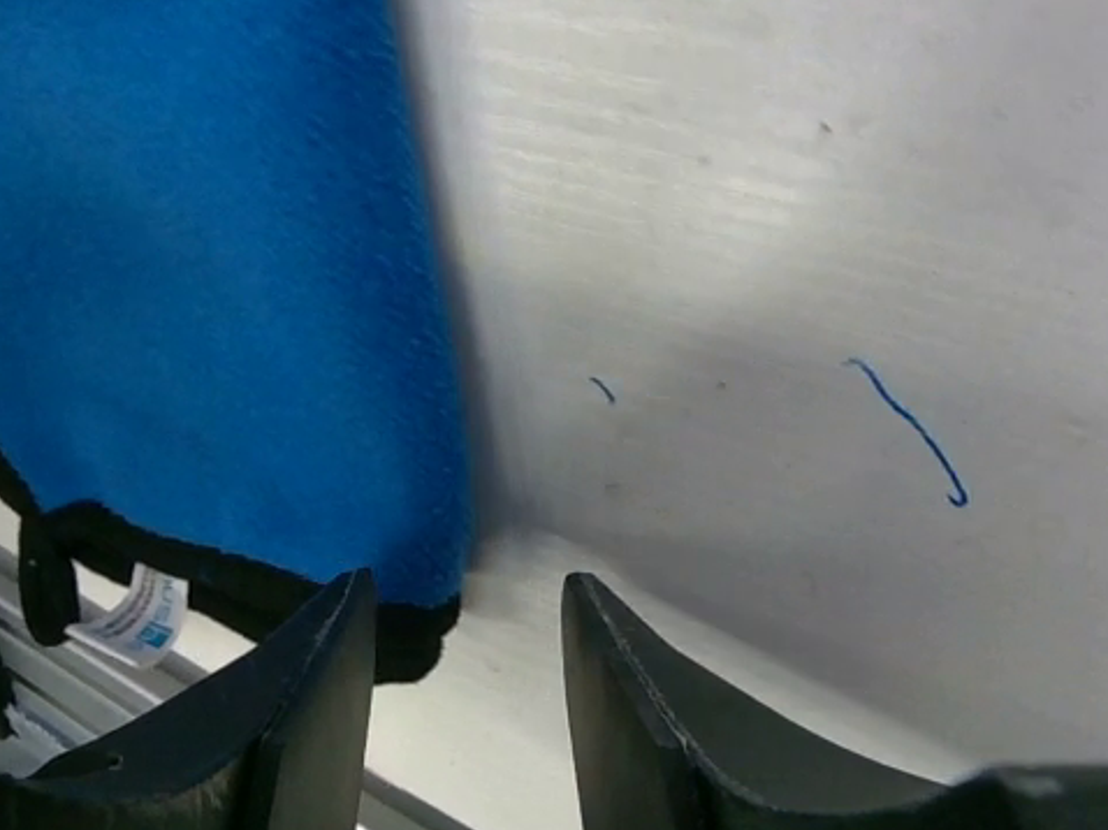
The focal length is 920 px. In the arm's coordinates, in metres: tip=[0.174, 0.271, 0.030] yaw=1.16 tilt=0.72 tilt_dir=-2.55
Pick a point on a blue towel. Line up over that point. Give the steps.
Blue towel: at (158, 239)
Where the gripper would land: (539, 536)
Offset right in the image ≈ -0.063 m
Offset up in the image ≈ 0.050 m
Image right, in the arm's axes = (cos(yaw), sin(yaw)) = (cos(1.16), sin(1.16)) = (0.399, 0.917)
Image up, in the arm's axes = (-sin(yaw), cos(yaw)) = (-0.917, 0.399)
Move = offset right * image right + offset up * image up = -0.063 * (0.399, 0.917) + 0.050 * (-0.917, 0.399) = (-0.071, -0.038) m
New position = tip + move = (0.174, 0.271) + (-0.071, -0.038) = (0.103, 0.233) m
Length of the move = sqrt((-0.071)^2 + (-0.038)^2) = 0.081 m
Already lined up (within 0.02 m)? 0.081 >= 0.02, so no
